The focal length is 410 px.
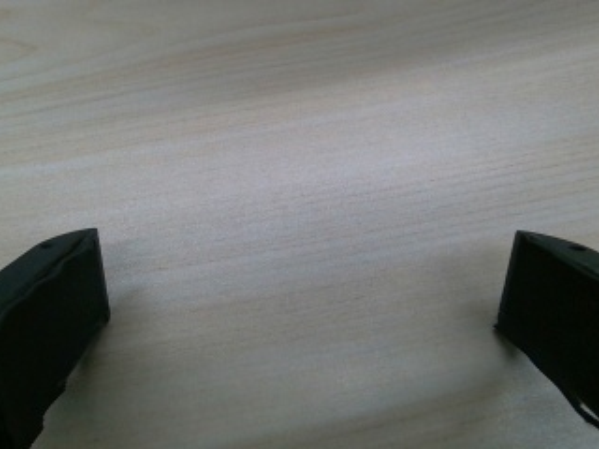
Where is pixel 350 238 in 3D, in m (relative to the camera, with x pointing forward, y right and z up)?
(0.111, 0.013, -0.004)

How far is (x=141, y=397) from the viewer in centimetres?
9.0

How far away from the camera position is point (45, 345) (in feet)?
0.208

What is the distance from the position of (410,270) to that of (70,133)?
107 mm

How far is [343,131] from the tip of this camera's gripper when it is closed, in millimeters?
40

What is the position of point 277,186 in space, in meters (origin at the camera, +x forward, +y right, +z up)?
(0.116, -0.006, 0.011)

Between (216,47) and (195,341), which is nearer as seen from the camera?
(195,341)

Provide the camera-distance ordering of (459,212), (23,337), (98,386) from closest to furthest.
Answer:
(23,337) → (98,386) → (459,212)

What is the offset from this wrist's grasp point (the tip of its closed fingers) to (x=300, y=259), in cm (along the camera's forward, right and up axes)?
(-0.7, 0.0, -0.2)

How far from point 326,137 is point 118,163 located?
6.2cm

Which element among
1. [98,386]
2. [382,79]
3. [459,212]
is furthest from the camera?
[382,79]

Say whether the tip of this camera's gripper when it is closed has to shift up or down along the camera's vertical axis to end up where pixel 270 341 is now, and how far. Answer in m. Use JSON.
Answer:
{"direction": "down", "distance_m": 0.021}

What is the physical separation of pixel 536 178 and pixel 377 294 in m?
0.061

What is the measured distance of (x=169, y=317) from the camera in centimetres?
9.8

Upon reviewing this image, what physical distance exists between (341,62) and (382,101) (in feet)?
0.069

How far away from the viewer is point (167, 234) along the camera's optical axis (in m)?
0.107

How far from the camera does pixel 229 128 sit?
124mm

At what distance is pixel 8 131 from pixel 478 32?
0.162 m

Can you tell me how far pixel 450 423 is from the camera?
3.67 inches

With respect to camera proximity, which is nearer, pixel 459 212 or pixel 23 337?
pixel 23 337

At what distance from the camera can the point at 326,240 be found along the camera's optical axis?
0.110 metres

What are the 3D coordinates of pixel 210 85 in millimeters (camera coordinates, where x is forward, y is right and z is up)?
(131, -29, 46)

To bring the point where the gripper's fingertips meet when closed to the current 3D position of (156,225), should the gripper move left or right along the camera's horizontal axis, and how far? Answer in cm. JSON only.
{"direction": "left", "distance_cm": 3.9}

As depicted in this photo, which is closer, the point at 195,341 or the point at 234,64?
the point at 195,341

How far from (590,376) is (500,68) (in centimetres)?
10.8

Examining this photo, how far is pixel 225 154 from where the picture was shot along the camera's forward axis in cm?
11.9

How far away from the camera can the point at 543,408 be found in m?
0.096
